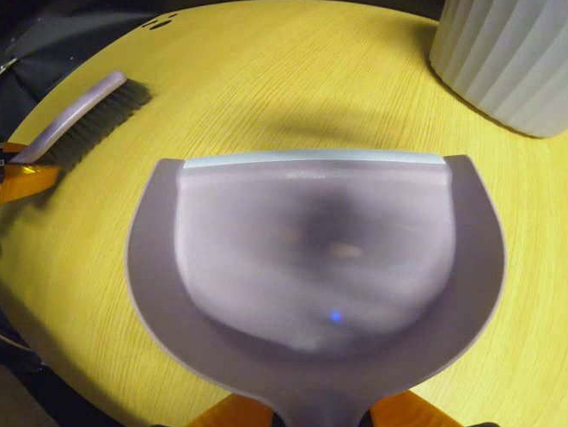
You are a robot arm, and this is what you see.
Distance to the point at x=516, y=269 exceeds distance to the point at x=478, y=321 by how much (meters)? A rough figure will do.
The point at x=516, y=269 is 0.06 m farther back.

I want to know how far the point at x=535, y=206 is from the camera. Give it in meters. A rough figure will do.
I'd estimate 0.18 m.

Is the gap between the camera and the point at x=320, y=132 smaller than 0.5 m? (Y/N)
Y

